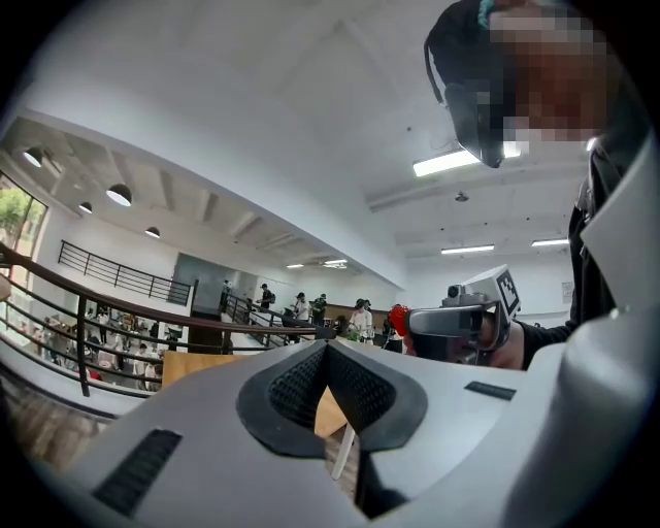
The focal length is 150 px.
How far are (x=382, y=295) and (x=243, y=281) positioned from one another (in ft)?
16.352

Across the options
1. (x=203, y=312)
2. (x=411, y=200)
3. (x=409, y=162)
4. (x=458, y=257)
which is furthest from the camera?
(x=203, y=312)

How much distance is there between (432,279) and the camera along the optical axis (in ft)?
11.579

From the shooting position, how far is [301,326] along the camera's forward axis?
2026 millimetres

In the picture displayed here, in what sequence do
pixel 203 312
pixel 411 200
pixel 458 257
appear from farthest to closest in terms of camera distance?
1. pixel 203 312
2. pixel 458 257
3. pixel 411 200

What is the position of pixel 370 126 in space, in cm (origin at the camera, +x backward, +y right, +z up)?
(-137.5, 48.4, 159.1)

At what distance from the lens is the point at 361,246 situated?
2233 millimetres

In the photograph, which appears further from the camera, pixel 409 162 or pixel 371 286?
pixel 371 286

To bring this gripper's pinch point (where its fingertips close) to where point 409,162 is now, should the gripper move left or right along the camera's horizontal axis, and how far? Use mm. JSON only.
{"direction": "right", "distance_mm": 1069}

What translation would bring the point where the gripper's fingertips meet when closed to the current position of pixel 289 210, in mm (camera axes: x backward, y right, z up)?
(-1256, -363, 570)

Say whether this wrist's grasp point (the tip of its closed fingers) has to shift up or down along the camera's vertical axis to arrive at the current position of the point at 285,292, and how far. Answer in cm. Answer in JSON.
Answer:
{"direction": "down", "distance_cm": 91.8}

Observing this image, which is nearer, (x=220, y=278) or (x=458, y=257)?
(x=458, y=257)

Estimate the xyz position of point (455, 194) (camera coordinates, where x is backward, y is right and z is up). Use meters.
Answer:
(-1.883, 1.964, 1.122)

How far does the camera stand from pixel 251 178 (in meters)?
1.113

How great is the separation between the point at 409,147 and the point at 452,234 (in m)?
2.178

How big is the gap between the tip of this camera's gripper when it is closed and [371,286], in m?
4.634

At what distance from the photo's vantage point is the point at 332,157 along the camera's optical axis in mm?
1888

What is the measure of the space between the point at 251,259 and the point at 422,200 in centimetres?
567.0

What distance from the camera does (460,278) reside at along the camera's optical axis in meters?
3.130

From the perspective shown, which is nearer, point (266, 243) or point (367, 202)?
point (367, 202)

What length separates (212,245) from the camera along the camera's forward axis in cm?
459.8

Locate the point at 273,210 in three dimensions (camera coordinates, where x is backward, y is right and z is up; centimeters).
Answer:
(-124.9, -46.1, 47.9)

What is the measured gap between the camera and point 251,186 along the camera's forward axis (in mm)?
1113

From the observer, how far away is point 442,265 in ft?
11.378

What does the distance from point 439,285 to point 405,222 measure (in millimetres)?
1925

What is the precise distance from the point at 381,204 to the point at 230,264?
517.1 centimetres

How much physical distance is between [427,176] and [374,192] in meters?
0.842
